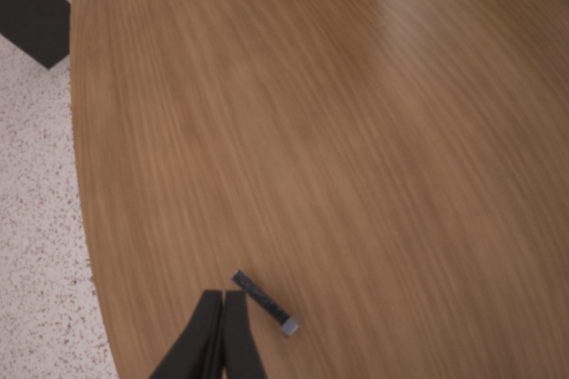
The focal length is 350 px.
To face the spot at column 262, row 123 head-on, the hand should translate 1.2 centimetres right and 5.3 centimetres up.
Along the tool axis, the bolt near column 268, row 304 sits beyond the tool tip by 2.3 centimetres.
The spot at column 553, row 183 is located 14.7 centimetres from the end effector's fingertips.
